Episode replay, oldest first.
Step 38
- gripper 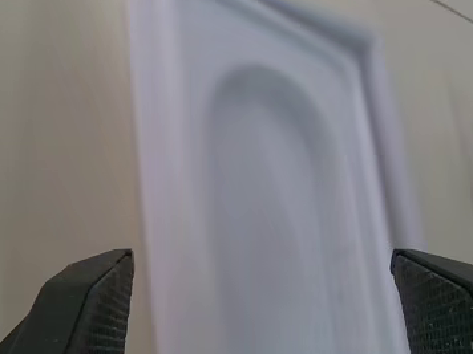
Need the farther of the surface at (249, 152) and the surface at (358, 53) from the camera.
The surface at (358, 53).
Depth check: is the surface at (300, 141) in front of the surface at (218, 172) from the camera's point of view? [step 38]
No.
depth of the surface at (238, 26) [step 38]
191 millimeters.
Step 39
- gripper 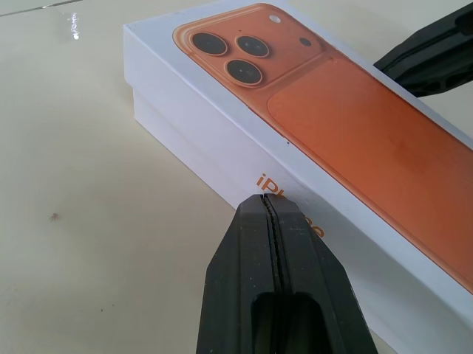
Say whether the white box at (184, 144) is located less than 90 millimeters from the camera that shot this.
No.
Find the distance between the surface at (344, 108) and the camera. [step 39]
116 millimeters.
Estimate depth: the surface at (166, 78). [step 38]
155 millimeters.
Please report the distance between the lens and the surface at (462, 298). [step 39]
80 millimeters.
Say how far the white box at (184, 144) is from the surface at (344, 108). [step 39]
67 millimeters.
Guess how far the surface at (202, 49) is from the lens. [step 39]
109 millimeters.
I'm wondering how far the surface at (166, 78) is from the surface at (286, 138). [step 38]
55 millimeters.
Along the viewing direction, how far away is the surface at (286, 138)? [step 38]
191 millimeters.
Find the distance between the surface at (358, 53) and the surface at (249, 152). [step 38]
95 millimeters.
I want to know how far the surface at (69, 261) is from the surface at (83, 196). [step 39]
27 millimeters.
